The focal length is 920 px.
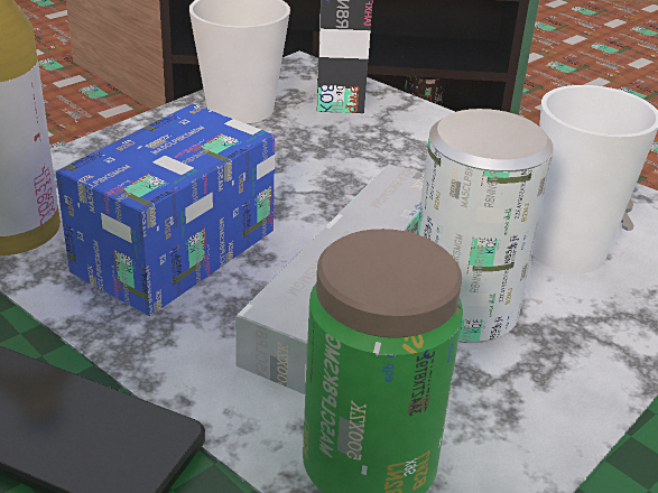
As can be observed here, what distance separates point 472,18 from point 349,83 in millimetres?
1234

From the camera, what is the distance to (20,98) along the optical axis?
1.763ft

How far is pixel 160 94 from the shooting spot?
228.8 cm

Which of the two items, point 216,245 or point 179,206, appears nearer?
point 179,206

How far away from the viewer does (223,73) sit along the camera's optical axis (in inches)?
28.36

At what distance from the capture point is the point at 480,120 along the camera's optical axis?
0.50 m

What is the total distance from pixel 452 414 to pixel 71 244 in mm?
250

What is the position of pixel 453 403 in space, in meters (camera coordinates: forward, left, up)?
(0.494, -0.067, -0.084)

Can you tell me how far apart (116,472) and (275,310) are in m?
0.12

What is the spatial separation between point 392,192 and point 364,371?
9.44 inches

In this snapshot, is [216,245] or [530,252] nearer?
[530,252]

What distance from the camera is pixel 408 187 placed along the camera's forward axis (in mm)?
605

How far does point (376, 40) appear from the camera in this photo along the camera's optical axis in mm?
1908

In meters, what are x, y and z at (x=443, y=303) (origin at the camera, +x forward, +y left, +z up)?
(0.370, -0.046, -0.023)

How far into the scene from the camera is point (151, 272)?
0.53 metres

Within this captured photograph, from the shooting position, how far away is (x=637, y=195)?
2.245ft
